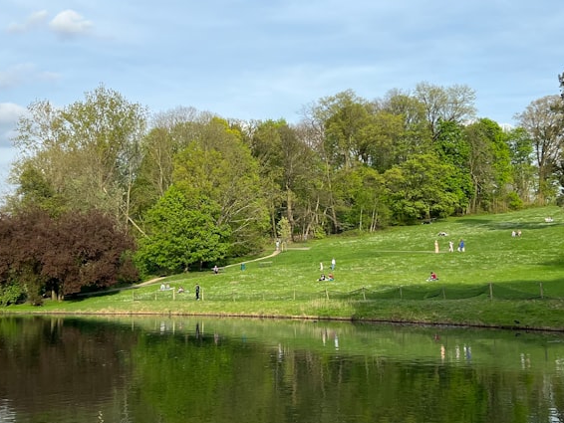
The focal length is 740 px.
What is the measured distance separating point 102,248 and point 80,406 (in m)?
55.2

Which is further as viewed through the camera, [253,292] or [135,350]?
[253,292]

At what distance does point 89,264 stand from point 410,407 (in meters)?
60.6

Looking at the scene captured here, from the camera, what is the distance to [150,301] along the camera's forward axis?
70.7 metres

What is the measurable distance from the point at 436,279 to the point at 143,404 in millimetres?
38511

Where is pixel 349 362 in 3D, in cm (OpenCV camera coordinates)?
(285, 642, 3210)

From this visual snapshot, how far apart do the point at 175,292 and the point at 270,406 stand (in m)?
51.0

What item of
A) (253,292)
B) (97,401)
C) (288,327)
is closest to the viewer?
(97,401)

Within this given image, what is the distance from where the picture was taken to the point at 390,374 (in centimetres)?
2840

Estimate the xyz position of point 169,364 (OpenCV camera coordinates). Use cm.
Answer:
(-511, 694, 3409)

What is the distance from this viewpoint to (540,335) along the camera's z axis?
39646 mm

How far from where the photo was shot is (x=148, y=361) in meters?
35.5

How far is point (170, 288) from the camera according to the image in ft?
252

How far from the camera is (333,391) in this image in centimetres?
2526

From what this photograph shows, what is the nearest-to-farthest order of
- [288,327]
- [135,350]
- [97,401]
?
[97,401] → [135,350] → [288,327]

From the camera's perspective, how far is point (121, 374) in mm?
31286

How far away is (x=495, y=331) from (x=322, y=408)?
22.3m

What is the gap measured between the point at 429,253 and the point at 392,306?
27770 mm

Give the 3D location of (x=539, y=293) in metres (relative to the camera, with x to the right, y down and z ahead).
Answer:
(16.29, 5.13, 47.65)

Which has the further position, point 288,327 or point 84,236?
point 84,236

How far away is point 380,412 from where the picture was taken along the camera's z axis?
21.8 metres

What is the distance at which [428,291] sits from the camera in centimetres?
5455
